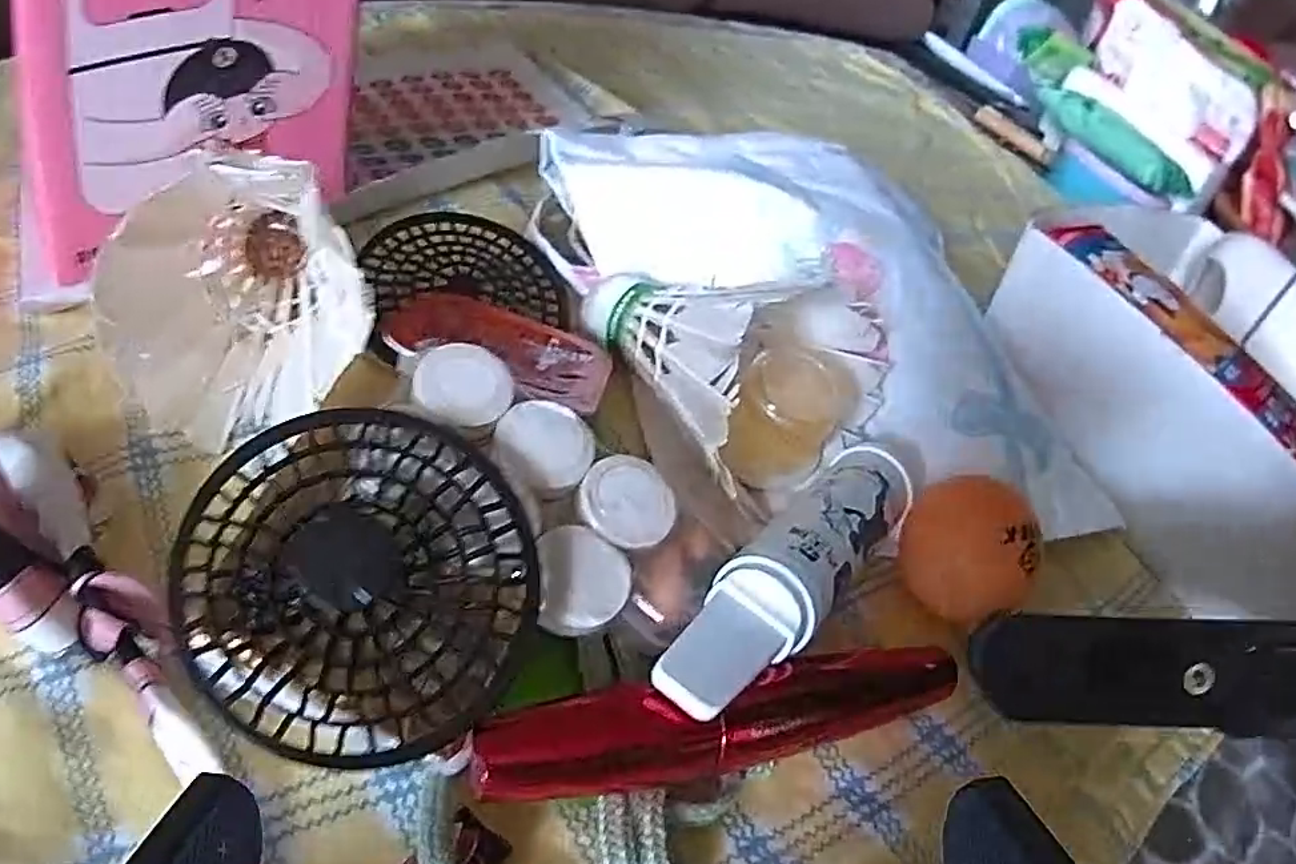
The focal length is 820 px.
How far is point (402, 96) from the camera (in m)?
0.320
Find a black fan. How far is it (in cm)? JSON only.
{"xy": [353, 585], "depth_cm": 12.6}
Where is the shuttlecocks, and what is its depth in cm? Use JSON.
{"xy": [674, 332], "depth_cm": 20.3}
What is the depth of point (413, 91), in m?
0.325
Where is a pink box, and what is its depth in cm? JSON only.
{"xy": [195, 11], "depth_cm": 16.4}
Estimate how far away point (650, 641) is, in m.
0.165
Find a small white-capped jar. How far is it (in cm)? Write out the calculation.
Pixel: (546, 447)
Edge pixels: (508, 410), (580, 481)
Apparent size = √((580 - 508)² + (481 - 410)²) = 101 px
Real size ≈ 2.0 cm
Distance from the camera = focal length · real size / apparent size = 820 · 2.0 / 101 = 16.2 cm
